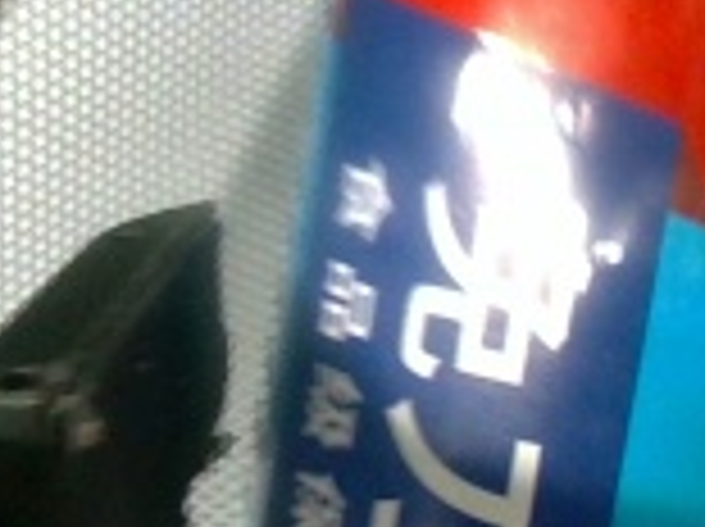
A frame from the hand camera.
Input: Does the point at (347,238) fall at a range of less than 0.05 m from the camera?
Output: no
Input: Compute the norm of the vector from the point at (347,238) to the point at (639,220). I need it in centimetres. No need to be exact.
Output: about 2 cm
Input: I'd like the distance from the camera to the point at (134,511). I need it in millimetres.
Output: about 80 mm
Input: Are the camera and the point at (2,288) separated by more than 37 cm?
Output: no
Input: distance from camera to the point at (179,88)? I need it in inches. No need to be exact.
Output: about 9 in
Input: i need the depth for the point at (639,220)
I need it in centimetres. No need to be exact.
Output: about 7 cm
